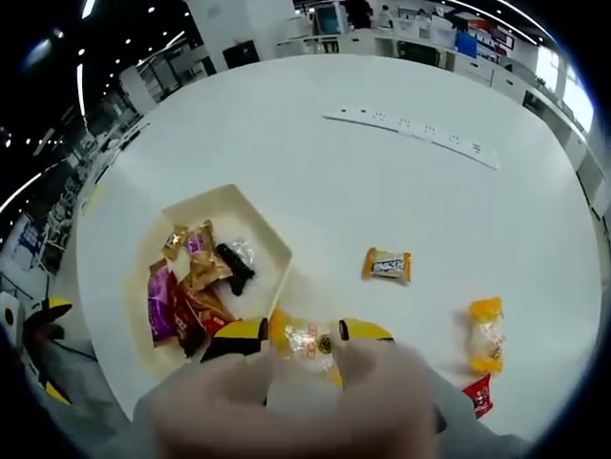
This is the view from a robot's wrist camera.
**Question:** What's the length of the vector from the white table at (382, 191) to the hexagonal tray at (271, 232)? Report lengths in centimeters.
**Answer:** The distance is about 12.2cm.

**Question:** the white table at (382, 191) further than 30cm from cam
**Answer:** No.

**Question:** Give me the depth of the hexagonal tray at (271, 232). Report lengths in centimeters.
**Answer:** Estimated at 16.4cm.

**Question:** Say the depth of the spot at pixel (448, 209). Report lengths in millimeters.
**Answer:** Close to 179mm.

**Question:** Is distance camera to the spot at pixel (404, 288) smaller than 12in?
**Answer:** Yes.

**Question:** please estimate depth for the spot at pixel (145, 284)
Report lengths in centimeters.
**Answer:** Around 18.1cm.

